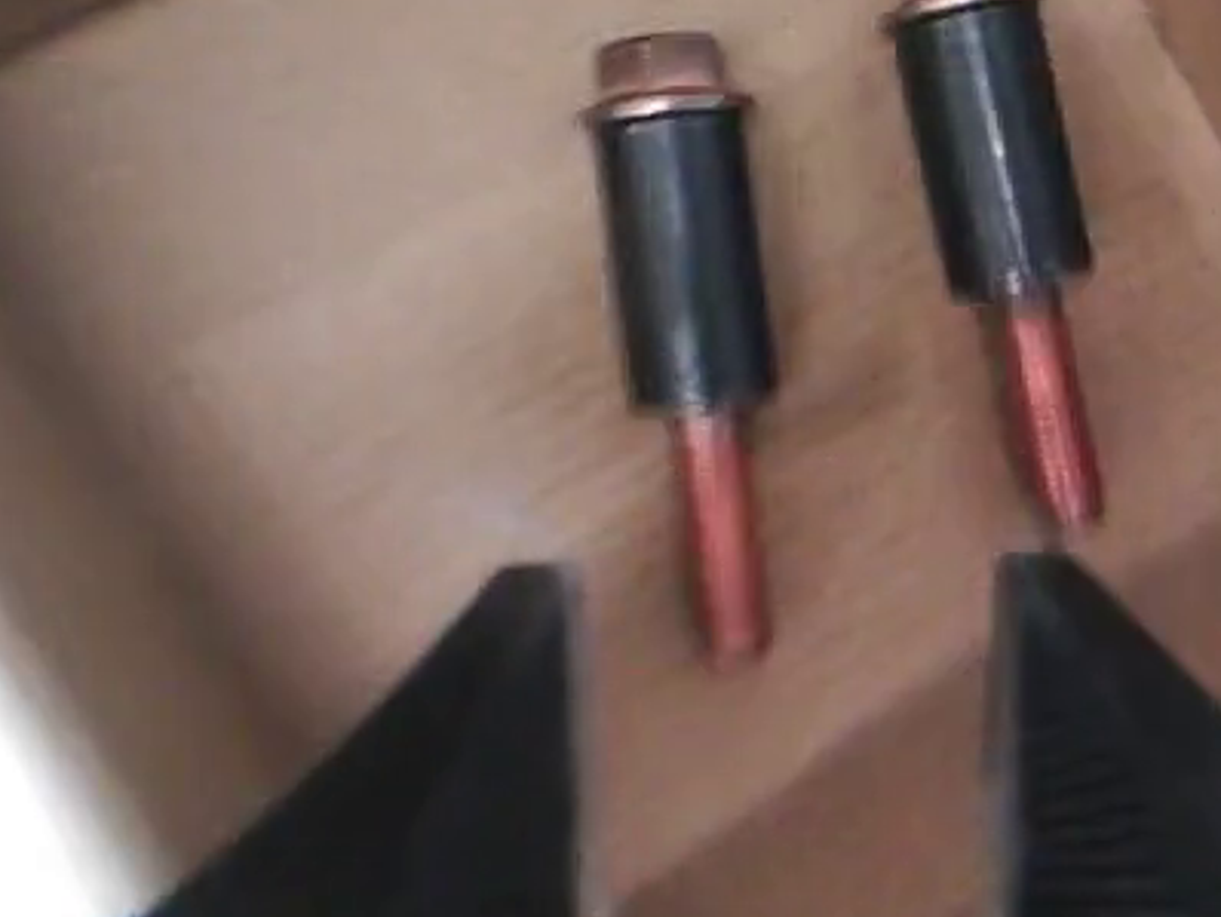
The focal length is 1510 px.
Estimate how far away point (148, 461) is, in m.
0.19
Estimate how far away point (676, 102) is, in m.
0.19
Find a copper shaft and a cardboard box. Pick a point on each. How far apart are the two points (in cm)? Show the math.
Copper shaft: at (707, 443), depth ≈ 19.1 cm
Cardboard box: at (197, 262), depth ≈ 19.6 cm
Difference across the image ≈ 7.0 cm
Depth difference = 19.6 - 19.1 = 0.5 cm
Distance = sqrt(difference across the image^2 + depth difference^2) = sqrt(7.0^2 + 0.5^2) = 7.0 cm
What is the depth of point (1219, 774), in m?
0.08
